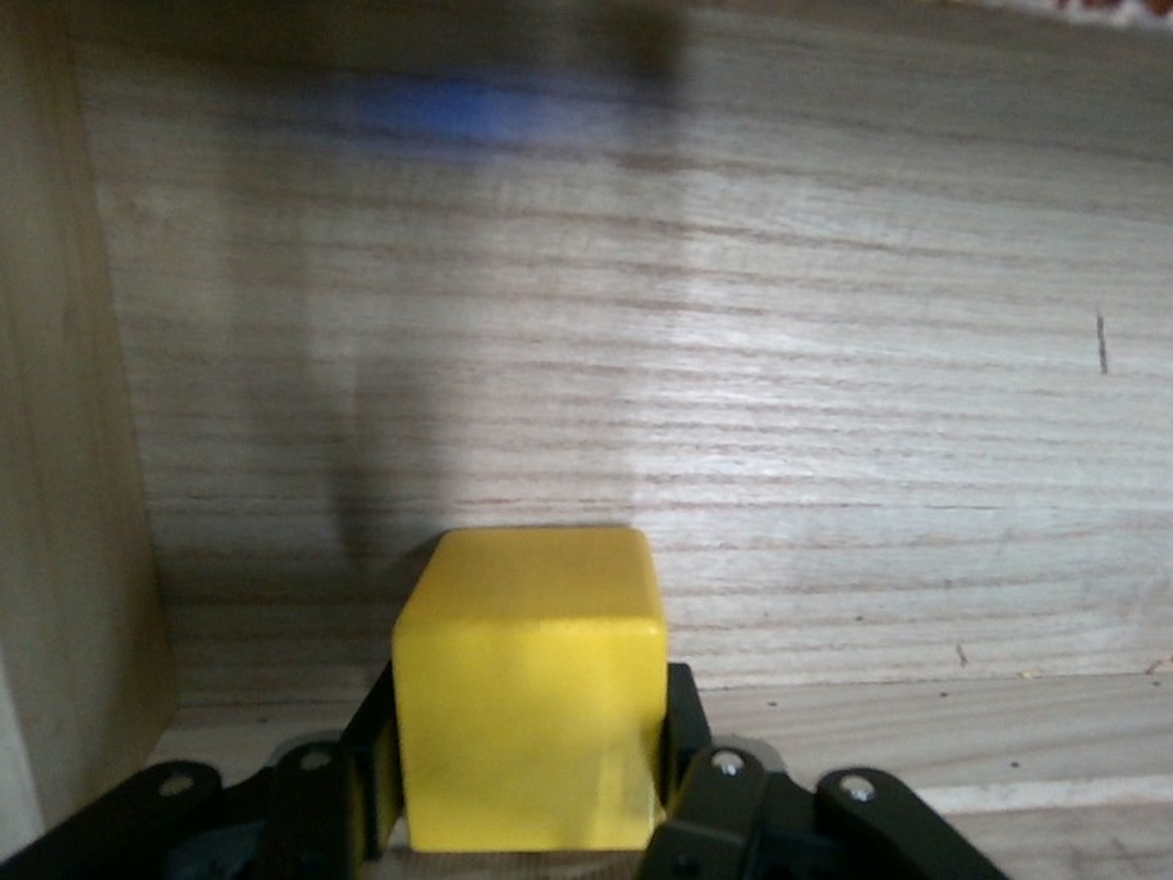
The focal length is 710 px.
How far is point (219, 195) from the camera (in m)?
0.144
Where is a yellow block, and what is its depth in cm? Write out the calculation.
Location: (532, 633)
Edge pixels: (397, 692), (664, 686)
Apparent size = sqrt((664 - 397)**2 + (692 - 686)**2) = 267 px
Physical size ~ 4.8 cm
Distance = focal length * physical size / apparent size = 710 * 4.8 / 267 = 12.8 cm
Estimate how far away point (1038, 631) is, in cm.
20.3
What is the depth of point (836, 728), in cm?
18.6
